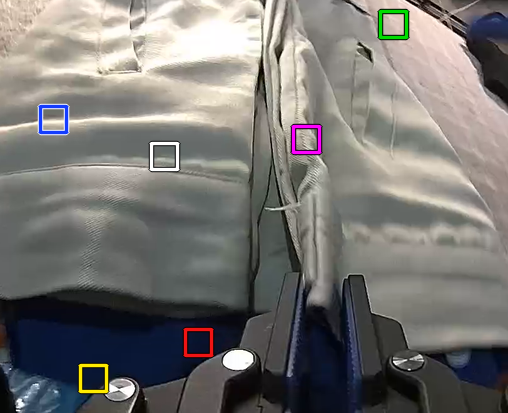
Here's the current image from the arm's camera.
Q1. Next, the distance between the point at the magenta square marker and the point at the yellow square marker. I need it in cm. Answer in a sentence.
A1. I'd say 12.6 centimetres.

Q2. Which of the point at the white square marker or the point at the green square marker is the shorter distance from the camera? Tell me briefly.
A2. Looks like the point at the white square marker.

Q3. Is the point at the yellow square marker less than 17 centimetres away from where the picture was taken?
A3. Yes

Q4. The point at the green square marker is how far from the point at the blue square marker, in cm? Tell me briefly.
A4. Just about 45.6 centimetres.

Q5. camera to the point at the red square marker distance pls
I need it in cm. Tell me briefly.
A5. Roughly 13.0 centimetres from the viewpoint.

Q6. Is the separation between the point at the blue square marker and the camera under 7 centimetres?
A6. No

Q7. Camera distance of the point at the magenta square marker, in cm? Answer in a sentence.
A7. It's 15.9 centimetres away.

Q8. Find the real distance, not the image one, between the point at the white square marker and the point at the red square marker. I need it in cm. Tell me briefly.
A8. 6.9 centimetres

